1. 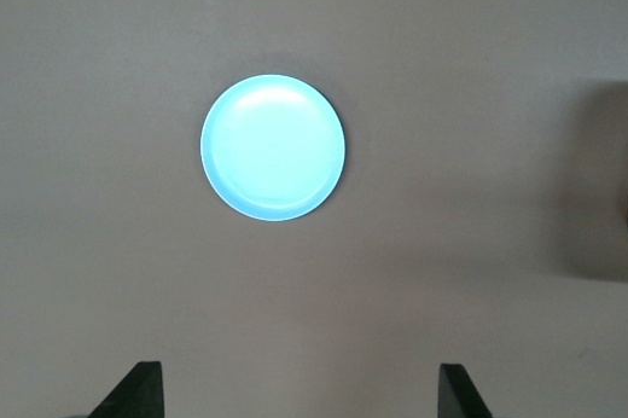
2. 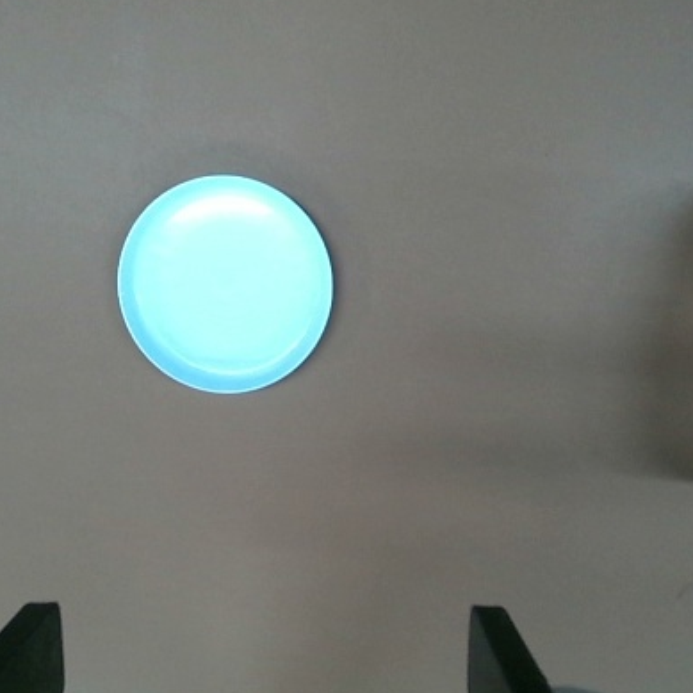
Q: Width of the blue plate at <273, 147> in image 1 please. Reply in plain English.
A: I'd say 186 millimetres.
